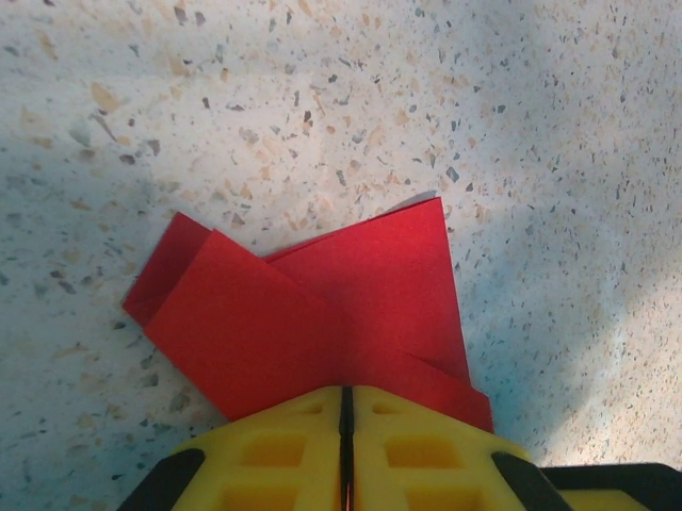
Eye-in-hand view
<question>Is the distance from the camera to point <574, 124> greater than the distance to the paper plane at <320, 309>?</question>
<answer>Yes.</answer>
